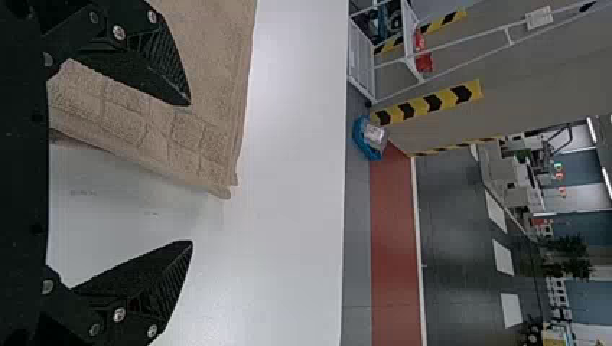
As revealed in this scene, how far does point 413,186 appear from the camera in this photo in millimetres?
3091

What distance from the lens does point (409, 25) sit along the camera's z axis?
2.09 meters

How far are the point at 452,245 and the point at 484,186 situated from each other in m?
2.93

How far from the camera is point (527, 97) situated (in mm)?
2016

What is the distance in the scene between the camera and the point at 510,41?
1.79m

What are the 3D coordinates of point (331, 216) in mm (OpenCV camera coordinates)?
(29, 63, 438)

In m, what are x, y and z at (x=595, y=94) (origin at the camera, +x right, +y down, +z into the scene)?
(1.782, -0.485, 1.948)

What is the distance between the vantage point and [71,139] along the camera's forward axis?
216 millimetres

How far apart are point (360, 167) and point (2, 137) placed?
225.0 centimetres

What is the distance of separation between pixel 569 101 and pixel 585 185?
36.854ft

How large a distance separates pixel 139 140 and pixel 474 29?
8.025ft

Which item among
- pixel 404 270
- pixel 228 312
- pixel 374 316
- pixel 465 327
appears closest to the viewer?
pixel 228 312

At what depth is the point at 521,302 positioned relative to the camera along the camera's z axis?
6.95m

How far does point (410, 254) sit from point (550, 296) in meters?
11.51

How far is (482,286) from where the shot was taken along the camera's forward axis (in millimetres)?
4514

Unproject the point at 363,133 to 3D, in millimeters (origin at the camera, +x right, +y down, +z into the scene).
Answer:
(369, -271, 2214)

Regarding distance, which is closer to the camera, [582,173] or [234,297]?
[234,297]

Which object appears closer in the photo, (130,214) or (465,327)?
(130,214)

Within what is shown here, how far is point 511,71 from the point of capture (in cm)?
187.8

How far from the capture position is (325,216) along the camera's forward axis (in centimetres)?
42.9

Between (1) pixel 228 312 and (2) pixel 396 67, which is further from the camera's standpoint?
(2) pixel 396 67

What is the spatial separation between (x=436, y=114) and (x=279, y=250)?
7.256ft

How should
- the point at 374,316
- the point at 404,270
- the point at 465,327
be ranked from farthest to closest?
the point at 465,327 → the point at 404,270 → the point at 374,316
